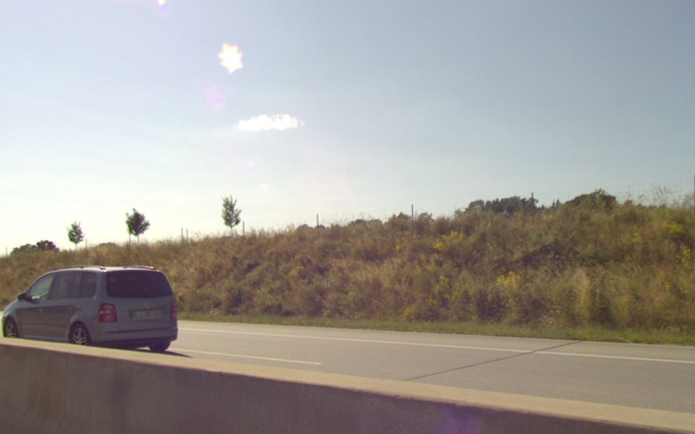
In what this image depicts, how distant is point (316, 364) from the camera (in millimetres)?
9933

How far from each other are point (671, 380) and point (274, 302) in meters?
5.25

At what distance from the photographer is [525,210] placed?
23.6 meters

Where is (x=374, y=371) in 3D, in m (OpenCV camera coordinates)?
(0.40, 2.18, 9.24)

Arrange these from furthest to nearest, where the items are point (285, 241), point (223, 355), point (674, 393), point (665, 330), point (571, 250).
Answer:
point (285, 241), point (571, 250), point (665, 330), point (223, 355), point (674, 393)

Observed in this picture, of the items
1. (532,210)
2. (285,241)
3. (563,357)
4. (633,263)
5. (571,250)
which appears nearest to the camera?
(563,357)

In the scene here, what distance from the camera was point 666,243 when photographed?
19263 mm

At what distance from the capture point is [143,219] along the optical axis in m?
49.1

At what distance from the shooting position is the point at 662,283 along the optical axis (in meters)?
17.9

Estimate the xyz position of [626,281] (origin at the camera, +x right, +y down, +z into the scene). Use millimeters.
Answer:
(7732, 1752, 18253)

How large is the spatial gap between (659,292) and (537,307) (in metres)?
3.17

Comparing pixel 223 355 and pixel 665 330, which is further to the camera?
pixel 665 330

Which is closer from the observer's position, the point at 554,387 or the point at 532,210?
the point at 554,387

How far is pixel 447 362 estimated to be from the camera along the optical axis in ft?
33.5

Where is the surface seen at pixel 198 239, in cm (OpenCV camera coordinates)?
(-832, 122, 3545)

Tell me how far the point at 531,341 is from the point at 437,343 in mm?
2052

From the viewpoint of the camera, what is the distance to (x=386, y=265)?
986 inches

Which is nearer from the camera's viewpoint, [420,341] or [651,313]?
[420,341]

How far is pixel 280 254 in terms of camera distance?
29.6 meters

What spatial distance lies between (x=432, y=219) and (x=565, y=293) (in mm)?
7855

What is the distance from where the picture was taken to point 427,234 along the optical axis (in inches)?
1013

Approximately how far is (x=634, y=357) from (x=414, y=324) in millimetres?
7281

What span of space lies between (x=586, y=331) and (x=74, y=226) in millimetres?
49592
